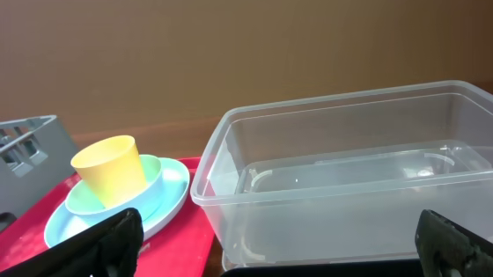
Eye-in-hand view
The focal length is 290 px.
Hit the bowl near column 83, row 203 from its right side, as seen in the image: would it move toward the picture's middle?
no
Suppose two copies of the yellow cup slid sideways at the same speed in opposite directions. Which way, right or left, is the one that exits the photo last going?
right
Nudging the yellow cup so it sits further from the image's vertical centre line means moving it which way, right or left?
left
